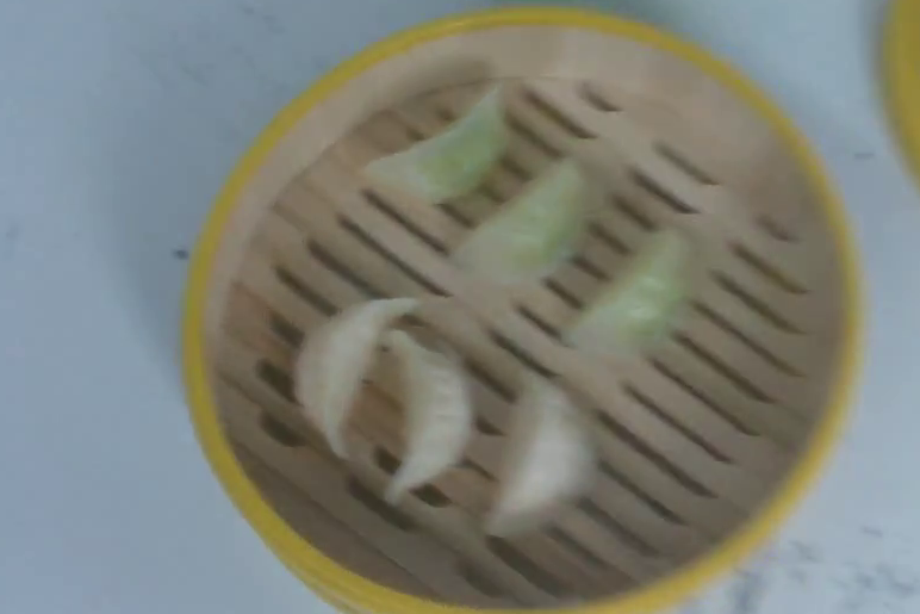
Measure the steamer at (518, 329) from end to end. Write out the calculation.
True span ≈ 23.0 cm
Opposite edges: (257, 533), (788, 120)
Span in pixels = √((788 − 257)² + (533 − 120)²) = 673 px
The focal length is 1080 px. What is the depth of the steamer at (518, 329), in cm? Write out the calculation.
Distance = focal length × true span ÷ span in pixels = 1080 × 23.0 ÷ 673 = 36.9 cm
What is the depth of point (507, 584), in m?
0.365
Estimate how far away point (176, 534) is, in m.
0.385
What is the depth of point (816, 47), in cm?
48.4
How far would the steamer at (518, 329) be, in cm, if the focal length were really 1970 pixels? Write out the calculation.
Distance = focal length × true span ÷ span in pixels = 1970 × 23.0 ÷ 673 = 67.3 cm
